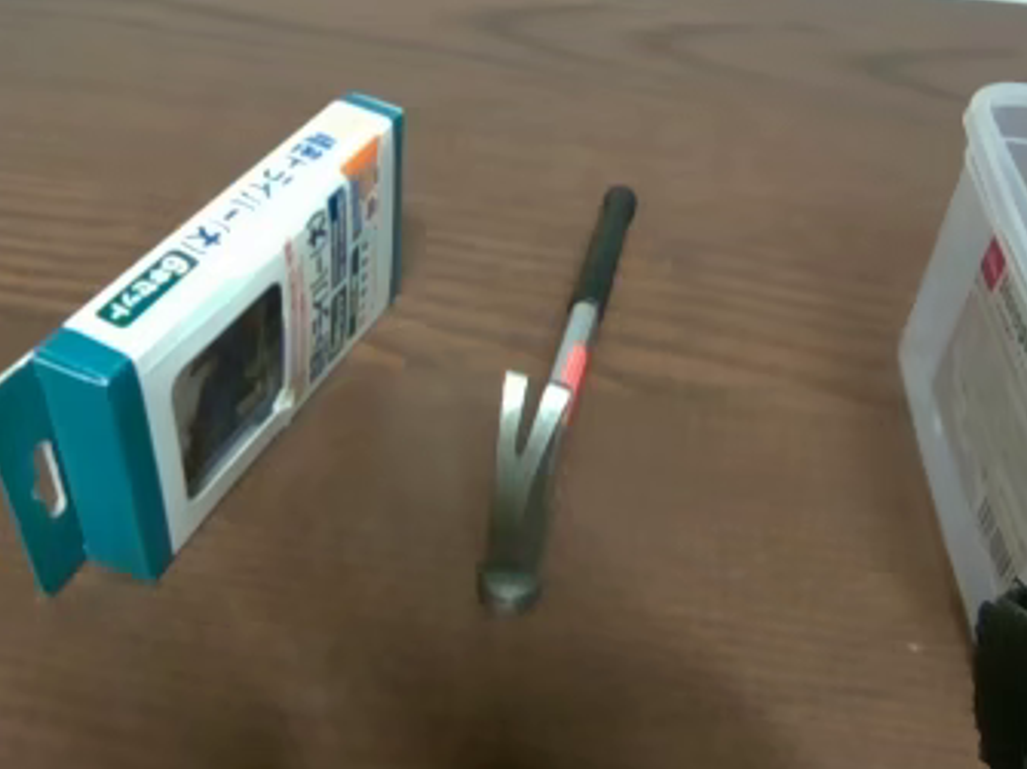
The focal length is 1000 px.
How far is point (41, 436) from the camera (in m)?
0.225
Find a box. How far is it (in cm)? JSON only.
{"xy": [130, 418], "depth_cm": 22.4}
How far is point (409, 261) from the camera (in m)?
0.370
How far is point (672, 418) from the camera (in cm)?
32.1
